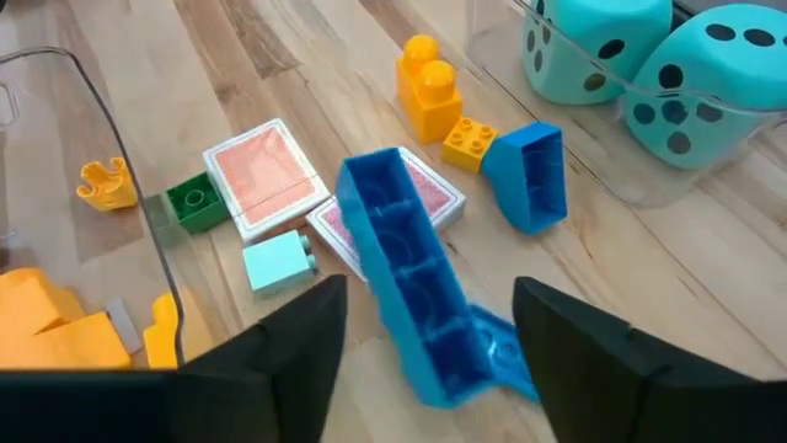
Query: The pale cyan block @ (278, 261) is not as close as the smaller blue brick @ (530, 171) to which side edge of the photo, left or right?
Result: right
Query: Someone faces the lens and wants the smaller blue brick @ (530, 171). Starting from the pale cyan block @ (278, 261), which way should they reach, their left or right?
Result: left
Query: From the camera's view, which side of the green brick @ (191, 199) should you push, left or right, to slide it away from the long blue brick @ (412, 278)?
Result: right
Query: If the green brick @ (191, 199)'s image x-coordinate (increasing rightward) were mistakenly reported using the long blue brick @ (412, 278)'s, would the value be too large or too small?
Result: too large
